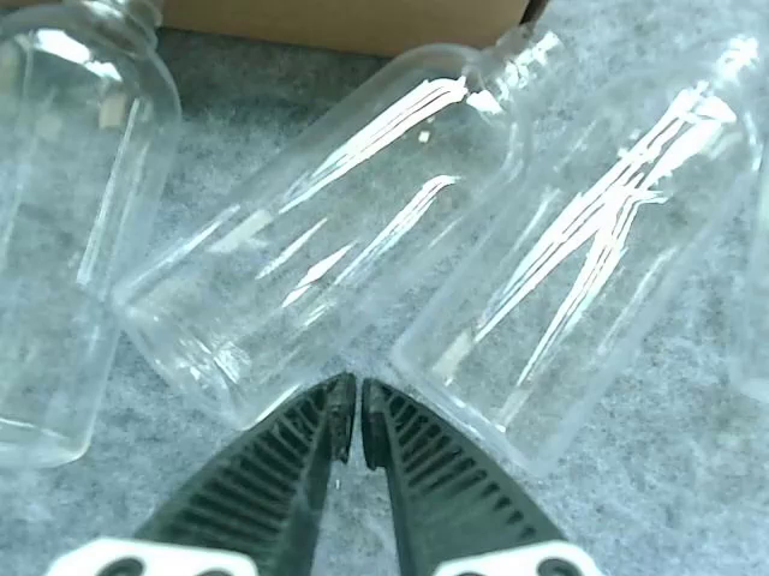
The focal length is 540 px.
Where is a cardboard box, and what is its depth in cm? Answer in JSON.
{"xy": [373, 27], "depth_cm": 13.9}
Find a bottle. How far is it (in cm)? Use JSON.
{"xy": [242, 309], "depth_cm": 13.9}
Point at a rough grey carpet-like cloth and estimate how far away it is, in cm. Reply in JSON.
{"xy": [657, 489], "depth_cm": 13.6}
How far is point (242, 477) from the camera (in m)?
0.092
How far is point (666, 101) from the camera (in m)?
0.153
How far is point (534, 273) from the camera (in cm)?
14.4
